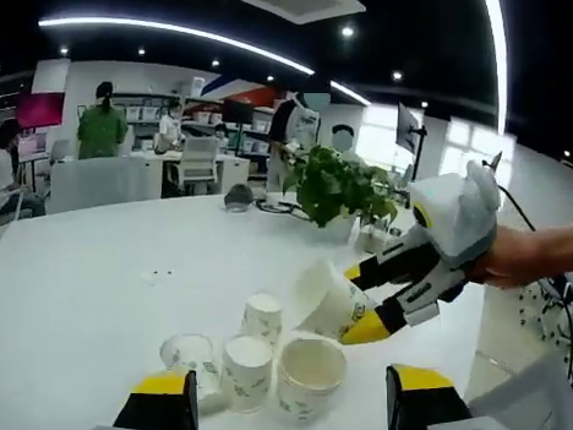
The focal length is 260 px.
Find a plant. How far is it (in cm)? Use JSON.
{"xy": [333, 186], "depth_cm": 76.3}
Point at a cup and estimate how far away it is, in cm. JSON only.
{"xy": [246, 379], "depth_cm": 25.9}
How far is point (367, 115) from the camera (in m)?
5.515
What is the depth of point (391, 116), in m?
5.138
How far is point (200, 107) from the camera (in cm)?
449.8
